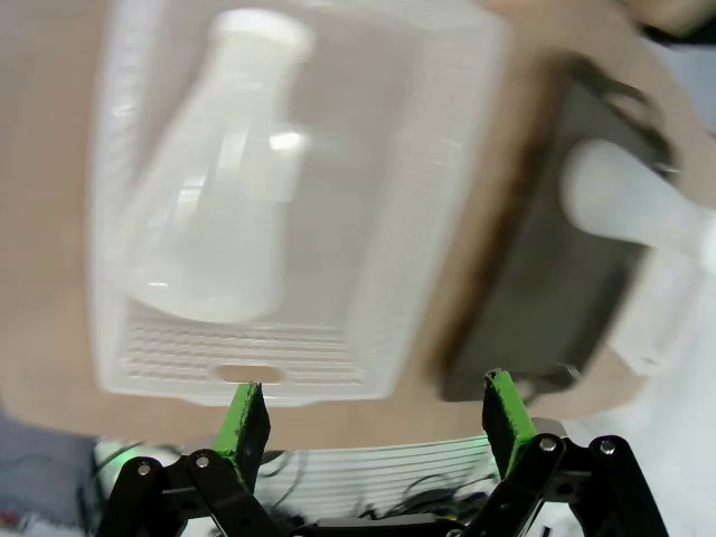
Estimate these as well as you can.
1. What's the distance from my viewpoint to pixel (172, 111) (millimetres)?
about 229mm
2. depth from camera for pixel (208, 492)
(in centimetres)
about 8.6cm
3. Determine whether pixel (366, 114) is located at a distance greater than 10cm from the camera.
yes
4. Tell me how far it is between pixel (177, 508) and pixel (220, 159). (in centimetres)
about 21.6cm
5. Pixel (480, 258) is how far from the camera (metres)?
about 0.382m
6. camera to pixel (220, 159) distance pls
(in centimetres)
about 25.0cm
